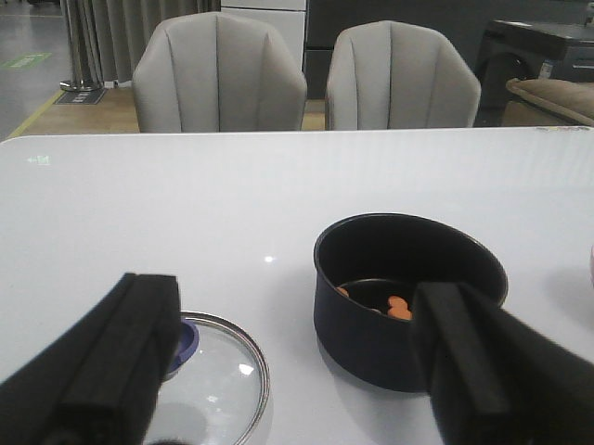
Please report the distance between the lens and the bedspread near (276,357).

Bedspread not visible.

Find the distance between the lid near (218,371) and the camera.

~40.1 centimeters.

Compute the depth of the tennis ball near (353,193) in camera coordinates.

No tennis ball visible.

